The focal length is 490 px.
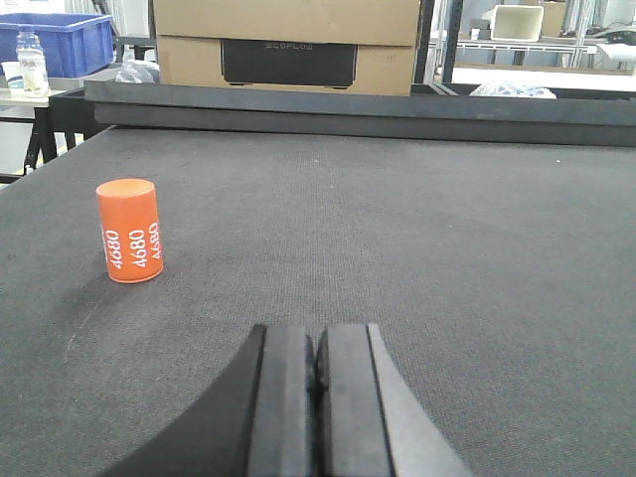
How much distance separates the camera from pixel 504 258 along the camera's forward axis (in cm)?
49.7

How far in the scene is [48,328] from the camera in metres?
0.37

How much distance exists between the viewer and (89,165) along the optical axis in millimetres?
730

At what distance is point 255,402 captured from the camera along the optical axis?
0.08m

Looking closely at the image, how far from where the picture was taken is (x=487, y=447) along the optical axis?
0.28 m

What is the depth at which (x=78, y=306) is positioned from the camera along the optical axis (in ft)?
1.29

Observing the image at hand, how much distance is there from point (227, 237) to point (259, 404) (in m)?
0.44

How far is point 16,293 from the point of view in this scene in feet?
1.34

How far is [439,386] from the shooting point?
0.32 meters

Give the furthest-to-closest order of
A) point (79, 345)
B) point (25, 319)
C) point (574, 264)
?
1. point (574, 264)
2. point (25, 319)
3. point (79, 345)

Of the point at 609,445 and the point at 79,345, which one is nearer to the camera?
the point at 609,445

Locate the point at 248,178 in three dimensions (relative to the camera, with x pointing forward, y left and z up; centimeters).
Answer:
(69.0, 8.5, 5.7)

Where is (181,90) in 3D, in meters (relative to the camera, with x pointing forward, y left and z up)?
(0.899, 0.233, 0.233)

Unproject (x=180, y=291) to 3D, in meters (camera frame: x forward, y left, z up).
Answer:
(0.415, 0.109, -0.061)

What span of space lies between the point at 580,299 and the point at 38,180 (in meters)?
0.66

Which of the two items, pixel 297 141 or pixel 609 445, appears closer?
pixel 609 445

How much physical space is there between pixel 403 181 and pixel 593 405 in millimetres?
431

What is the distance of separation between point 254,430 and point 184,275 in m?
0.38

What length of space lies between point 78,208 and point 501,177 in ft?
1.91

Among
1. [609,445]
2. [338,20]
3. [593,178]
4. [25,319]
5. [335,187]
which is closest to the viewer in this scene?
[609,445]

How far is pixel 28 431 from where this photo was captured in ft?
0.92

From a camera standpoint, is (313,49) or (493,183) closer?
(493,183)

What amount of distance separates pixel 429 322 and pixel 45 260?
349 millimetres
